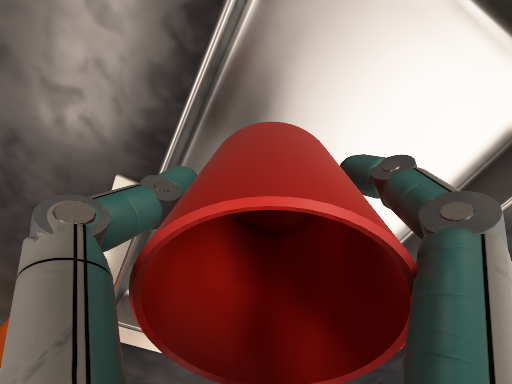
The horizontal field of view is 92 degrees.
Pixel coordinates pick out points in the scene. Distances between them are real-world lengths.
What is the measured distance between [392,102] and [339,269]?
0.166 metres

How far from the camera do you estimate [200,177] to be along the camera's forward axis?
0.285 ft

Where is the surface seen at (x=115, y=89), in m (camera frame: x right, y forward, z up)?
(-0.121, 0.213, 0.088)

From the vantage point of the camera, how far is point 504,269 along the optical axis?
0.052 metres

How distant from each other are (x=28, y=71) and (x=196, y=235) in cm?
21.8

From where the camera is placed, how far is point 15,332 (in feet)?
0.154

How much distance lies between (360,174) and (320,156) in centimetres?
2.5

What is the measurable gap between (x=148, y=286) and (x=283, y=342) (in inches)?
2.54

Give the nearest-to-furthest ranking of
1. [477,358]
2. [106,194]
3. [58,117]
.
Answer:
1. [477,358]
2. [106,194]
3. [58,117]

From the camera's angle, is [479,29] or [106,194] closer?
[106,194]

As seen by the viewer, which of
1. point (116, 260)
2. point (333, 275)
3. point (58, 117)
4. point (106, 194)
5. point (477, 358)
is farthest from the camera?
point (116, 260)

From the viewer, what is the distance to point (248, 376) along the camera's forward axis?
96 millimetres

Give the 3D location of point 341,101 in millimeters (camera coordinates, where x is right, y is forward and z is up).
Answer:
(73, 210, 77)

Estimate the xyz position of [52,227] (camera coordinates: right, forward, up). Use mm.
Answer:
(-51, 62, -9)

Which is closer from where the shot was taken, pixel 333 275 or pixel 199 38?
pixel 333 275

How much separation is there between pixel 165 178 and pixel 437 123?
0.237 m

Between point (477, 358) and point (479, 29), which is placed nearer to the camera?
point (477, 358)

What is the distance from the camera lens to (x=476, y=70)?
19.9 cm

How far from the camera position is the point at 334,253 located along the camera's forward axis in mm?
126

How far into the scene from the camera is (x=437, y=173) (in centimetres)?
24.5

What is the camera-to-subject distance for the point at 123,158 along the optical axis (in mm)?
245

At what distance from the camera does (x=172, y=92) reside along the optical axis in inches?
8.43

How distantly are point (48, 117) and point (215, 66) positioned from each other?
0.545ft
